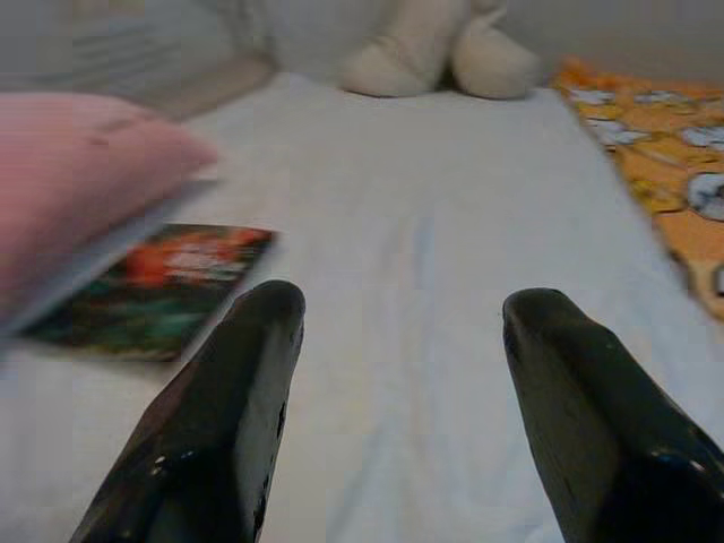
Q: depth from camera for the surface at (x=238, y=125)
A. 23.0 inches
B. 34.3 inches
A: B
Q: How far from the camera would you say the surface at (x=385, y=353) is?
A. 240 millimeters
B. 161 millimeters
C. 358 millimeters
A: C
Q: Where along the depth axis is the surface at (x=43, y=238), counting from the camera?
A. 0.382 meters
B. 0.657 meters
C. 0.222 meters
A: A
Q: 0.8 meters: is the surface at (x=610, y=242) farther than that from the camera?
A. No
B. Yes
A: A
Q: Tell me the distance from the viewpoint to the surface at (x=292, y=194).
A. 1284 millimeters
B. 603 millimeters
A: B
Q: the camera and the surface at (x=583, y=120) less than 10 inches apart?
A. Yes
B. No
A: B
